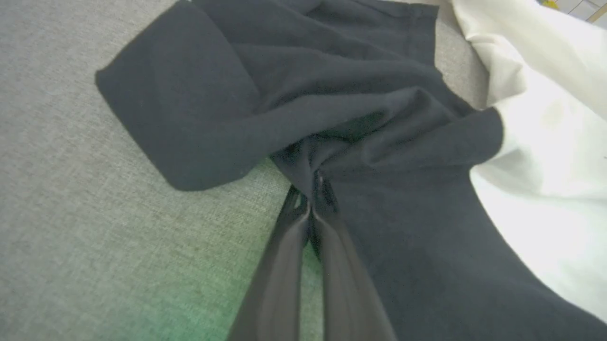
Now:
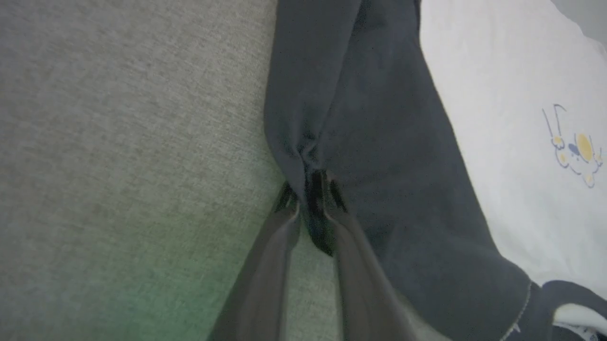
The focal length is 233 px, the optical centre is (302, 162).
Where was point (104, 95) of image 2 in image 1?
[155, 288]
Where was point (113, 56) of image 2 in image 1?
[166, 246]
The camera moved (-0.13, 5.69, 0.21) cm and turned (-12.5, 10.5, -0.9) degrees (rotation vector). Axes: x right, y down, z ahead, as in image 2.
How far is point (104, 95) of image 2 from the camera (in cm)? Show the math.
Match in image 1: (155, 288)
Lens distortion: too large to triangulate
Depth by eye ~ 8.7 cm
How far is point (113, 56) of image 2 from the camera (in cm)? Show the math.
Match in image 1: (166, 246)
Lens distortion: too large to triangulate
Depth by eye ~ 9.0 cm
